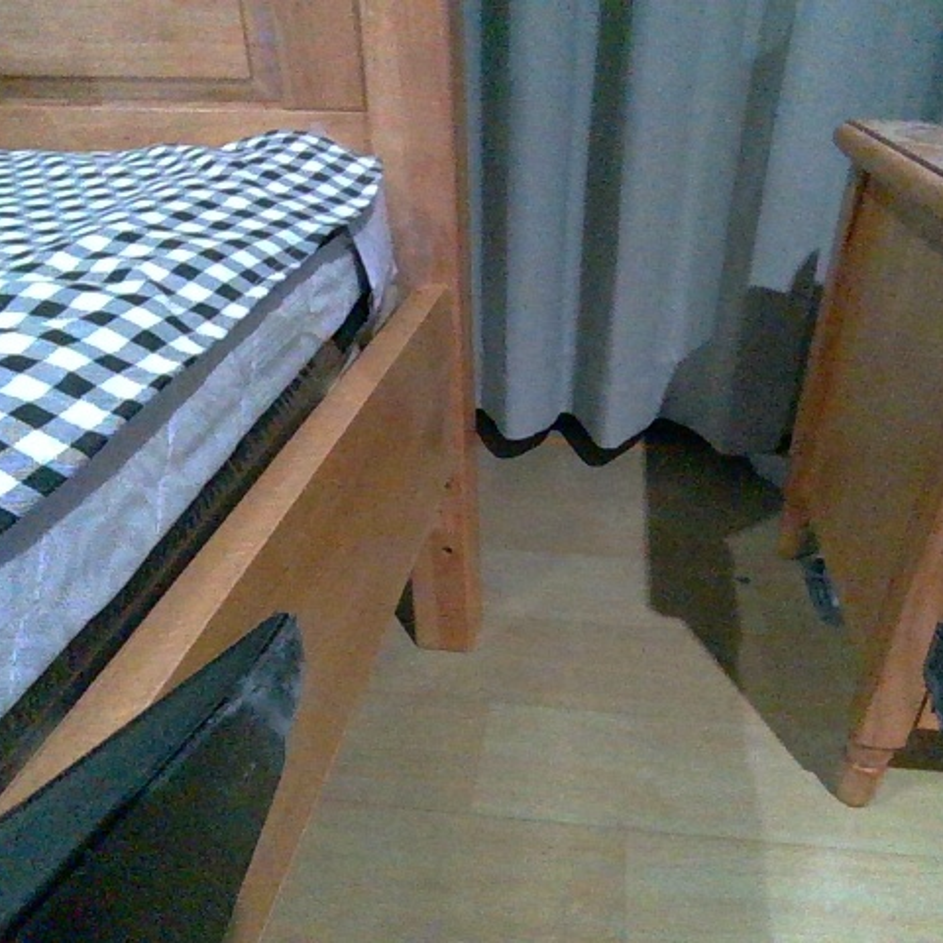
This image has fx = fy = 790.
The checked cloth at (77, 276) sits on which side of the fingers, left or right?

left

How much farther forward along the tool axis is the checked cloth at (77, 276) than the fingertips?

approximately 22.7cm

